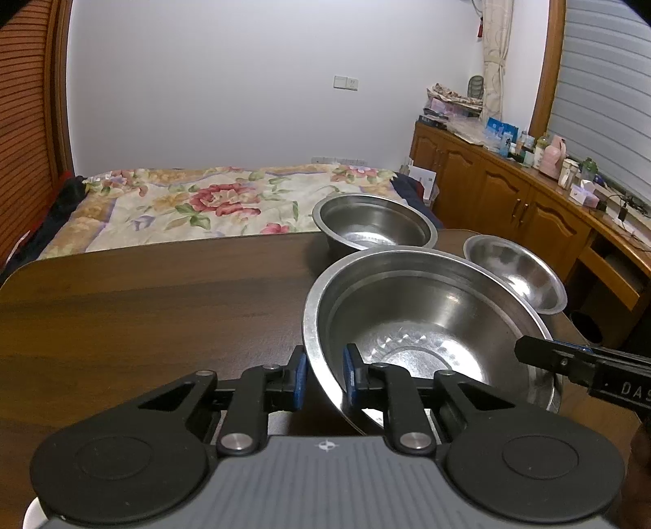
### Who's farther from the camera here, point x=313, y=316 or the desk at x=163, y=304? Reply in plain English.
Looks like the desk at x=163, y=304.

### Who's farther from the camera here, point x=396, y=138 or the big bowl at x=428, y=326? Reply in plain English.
Looks like point x=396, y=138.

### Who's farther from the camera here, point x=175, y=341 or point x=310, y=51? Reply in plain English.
Looks like point x=310, y=51.

